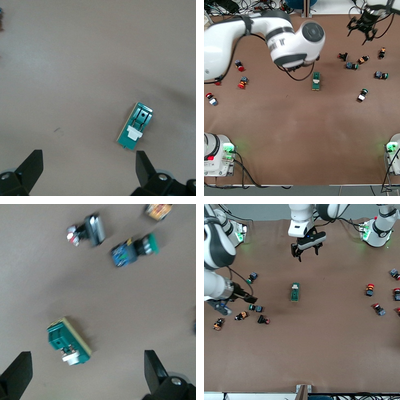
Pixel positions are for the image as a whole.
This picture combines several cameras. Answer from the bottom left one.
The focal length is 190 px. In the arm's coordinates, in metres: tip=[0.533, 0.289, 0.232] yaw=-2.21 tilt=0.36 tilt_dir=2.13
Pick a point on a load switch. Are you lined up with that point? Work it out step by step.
Load switch: pixel (68, 342)
Going straight down, the gripper lands at: (109, 263)
Gap right in the picture: about -0.086 m
Gap up in the picture: about -0.169 m
Picture right, in the arm's axes = (cos(yaw), sin(yaw)) = (cos(-2.21), sin(-2.21)) = (-0.597, -0.803)
Picture up, in the arm's axes = (-sin(yaw), cos(yaw)) = (0.803, -0.597)
Move = gap right * picture right + gap up * picture up = -0.086 * (-0.597, -0.803) + (-0.169) * (0.803, -0.597) = (-0.084, 0.170) m
Goal = tip + move = (0.533, 0.289) + (-0.084, 0.170) = (0.449, 0.459) m
Length of the move = sqrt((-0.084)^2 + 0.170^2) = 0.190 m
Lined up (within 0.02 m)? 0.190 >= 0.02, so no
